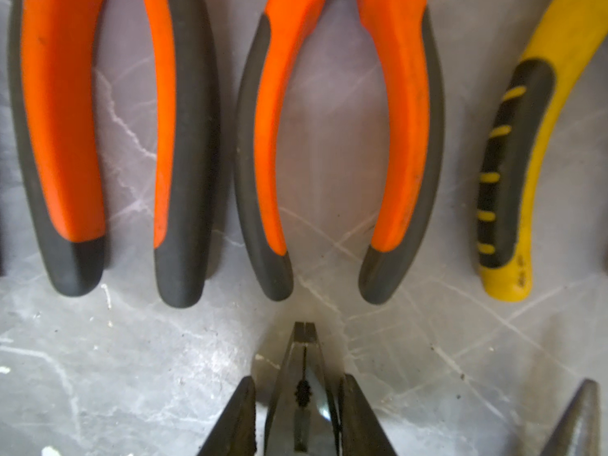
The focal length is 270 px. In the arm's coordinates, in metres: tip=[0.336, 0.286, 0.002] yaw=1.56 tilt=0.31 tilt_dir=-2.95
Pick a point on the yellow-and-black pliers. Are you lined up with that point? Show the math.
Yellow-and-black pliers: pixel (301, 412)
Going straight down, the gripper lands at: (293, 391)
Gap right in the image ~ 0.003 m
Gap up in the image ~ 0.007 m, ignoring height (the point only appears below the landing spot because of the viewpoint)
Image right, in the arm's axes = (cos(yaw), sin(yaw)) = (cos(1.56), sin(1.56)) = (0.011, 1.000)
Image up, in the arm's axes = (-sin(yaw), cos(yaw)) = (-1.000, 0.011)
Move = gap right * image right + gap up * image up = 0.003 * (0.011, 1.000) + 0.007 * (-1.000, 0.011) = (-0.007, 0.003) m
Target = tip + move = (0.336, 0.286) + (-0.007, 0.003) = (0.329, 0.289) m
Distance to move = sqrt((-0.007)**2 + 0.003**2) = 0.008 m
Lined up (within 0.02 m)? 0.008 < 0.02, so yes
